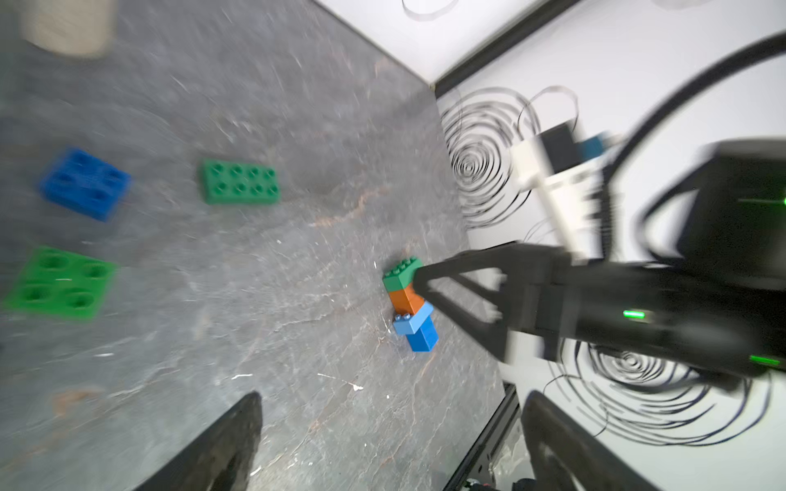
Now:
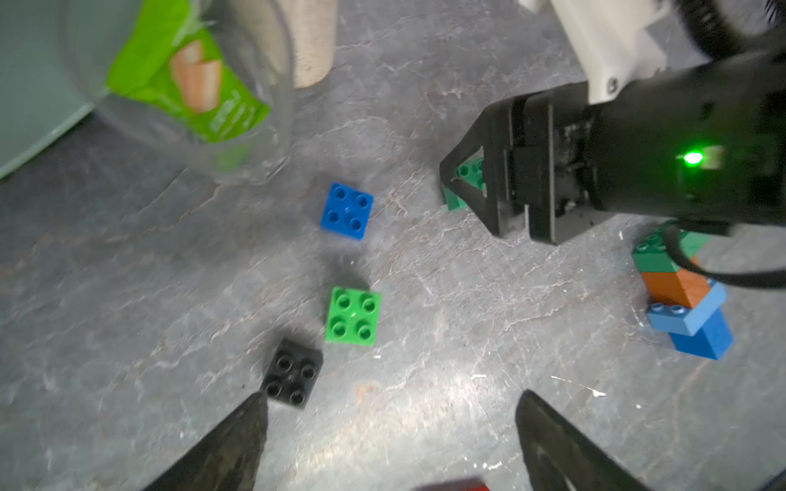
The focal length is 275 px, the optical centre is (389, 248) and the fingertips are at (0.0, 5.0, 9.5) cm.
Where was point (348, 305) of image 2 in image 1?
[60, 267]
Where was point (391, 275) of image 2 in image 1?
[145, 265]
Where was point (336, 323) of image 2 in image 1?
[32, 285]
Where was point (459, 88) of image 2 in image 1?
[250, 124]
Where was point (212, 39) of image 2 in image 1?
out of view
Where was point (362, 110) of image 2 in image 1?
[136, 102]
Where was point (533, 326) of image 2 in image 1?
[303, 328]
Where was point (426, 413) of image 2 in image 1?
[170, 421]
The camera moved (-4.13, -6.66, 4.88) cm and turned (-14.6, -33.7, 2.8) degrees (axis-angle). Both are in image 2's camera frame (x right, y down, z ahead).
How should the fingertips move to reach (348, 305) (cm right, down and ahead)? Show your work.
Match in image 1: (60, 267)
Lens distortion: small
Corrected for the turn = (60, 267) rotated by (14.6, 33.7, -2.8) degrees = (306, 208)
Shift in y = 208 - 305 = -97 px
Pixels from centre = 208 - 248 = -40 px
Depth = (focal length * move down - pixels from centre * move ahead) / shift = (275 * (-6.66) - (-40) * 4.88) / (-97) = (-1831.5 - (-195.2)) / (-97) = -1636.3 / (-97) = 16.9 cm
Right of the camera: about -2.6 cm
Down from the camera: about 3.3 cm
From the fingertips = (right, down, depth) - fingertips = (-2.6, 3.3, 16.9) - (0.0, 5.0, 9.5) = (-2.6, -1.7, 7.4) cm
If I closed now, would that point be between the fingertips? no
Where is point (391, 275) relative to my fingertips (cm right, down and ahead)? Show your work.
Match in image 1: (145, 265)
Lens distortion: small
Corrected for the turn = (145, 265) rotated by (14.6, 33.7, -2.8) degrees = (349, 203)
Shift in y = 203 - 275 = -72 px
Pixels from centre = 203 - 248 = -45 px
Depth = (focal length * move down - pixels from centre * move ahead) / shift = (275 * (-6.66) - (-45) * 4.88) / (-72) = (-1831.5 - (-219.6)) / (-72) = -1611.9 / (-72) = 22.4 cm
Right of the camera = (x - centre x) * depth / focal length = (391 - 389) * 22.4 / 275 = 0.2 cm
Down from the camera = (y - centre y) * depth / focal length = (275 - 248) * 22.4 / 275 = 2.2 cm
From the fingertips = (right, down, depth) - fingertips = (0.2, 2.2, 22.4) - (0.0, 5.0, 9.5) = (0.2, -2.8, 12.9) cm
If I closed now, would that point be between the fingertips? no
